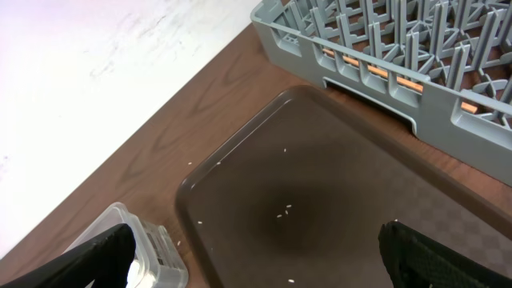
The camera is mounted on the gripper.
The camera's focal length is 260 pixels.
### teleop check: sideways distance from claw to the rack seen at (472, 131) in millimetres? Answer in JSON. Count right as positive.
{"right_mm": 210}

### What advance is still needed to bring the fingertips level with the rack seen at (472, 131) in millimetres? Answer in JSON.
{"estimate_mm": 161}

